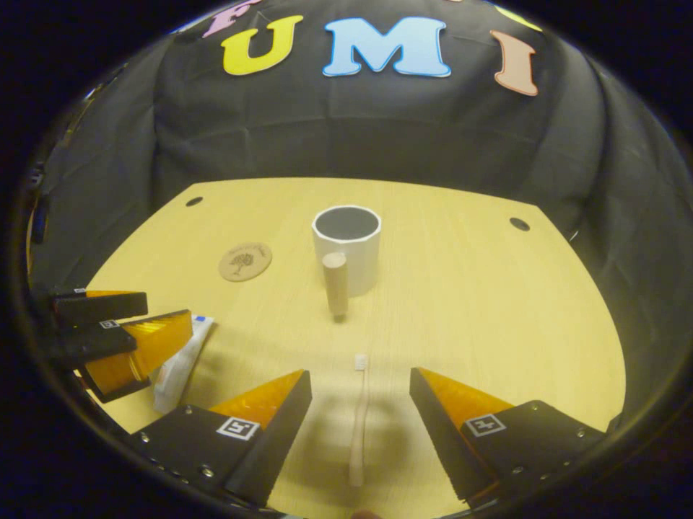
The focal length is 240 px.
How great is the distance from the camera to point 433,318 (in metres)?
0.266

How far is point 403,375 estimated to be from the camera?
211 mm

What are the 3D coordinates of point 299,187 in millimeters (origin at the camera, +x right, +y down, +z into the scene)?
(-127, -216, 583)

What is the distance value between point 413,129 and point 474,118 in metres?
0.192

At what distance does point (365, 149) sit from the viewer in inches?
24.73

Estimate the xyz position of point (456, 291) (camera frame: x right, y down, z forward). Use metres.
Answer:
(0.154, 0.051, 0.297)

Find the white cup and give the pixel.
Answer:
(348,249)

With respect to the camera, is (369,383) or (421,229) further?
(421,229)

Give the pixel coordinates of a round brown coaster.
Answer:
(245,261)

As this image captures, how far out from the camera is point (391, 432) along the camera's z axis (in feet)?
0.523

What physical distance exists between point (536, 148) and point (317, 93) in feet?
2.278

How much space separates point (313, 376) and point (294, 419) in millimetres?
122

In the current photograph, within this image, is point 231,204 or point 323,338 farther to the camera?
point 231,204

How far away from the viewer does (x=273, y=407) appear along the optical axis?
90 mm

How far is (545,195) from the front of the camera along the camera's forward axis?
541 mm

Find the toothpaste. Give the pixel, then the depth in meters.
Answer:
(180, 364), 0.196 meters

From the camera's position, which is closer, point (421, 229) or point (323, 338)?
point (323, 338)

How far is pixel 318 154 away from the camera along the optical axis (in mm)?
666

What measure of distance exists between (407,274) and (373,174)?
483 millimetres

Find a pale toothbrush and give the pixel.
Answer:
(359, 422)

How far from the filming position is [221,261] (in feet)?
1.167
